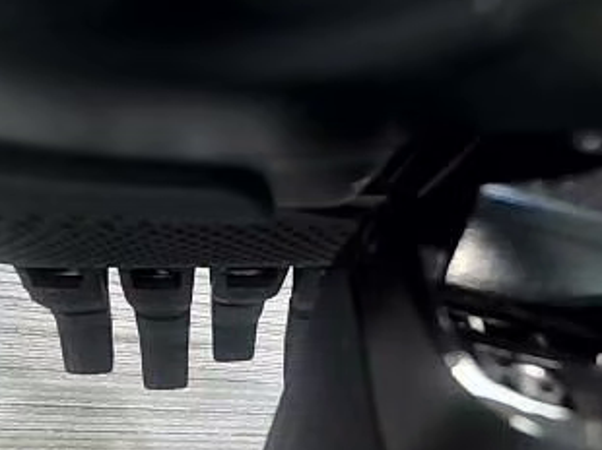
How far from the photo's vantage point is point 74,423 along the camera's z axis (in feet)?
1.667

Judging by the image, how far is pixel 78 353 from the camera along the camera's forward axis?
0.151m

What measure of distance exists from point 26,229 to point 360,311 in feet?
0.153

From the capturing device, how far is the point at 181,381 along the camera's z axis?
177 millimetres

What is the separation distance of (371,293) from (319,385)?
0.012m

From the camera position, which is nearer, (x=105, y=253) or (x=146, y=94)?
(x=146, y=94)

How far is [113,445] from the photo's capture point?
20.36 inches

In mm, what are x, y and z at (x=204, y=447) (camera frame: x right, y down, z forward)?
(-94, 218, 551)

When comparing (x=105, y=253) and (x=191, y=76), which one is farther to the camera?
(x=105, y=253)

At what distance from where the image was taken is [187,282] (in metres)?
0.128

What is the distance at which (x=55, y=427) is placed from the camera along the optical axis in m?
0.501

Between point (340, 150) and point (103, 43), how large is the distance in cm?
2.5

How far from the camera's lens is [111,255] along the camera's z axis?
88 mm

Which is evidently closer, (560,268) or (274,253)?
(560,268)

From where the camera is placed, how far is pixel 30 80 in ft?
0.183

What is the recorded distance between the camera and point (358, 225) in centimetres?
7.6

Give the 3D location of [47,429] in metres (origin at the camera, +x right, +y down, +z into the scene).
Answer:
(-0.232, 0.185, 0.498)

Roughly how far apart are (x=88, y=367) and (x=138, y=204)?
0.103 metres

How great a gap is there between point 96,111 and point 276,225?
0.094 feet

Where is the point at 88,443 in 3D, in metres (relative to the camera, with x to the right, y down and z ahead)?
(-0.197, 0.201, 0.508)

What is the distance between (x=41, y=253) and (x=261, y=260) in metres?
0.033
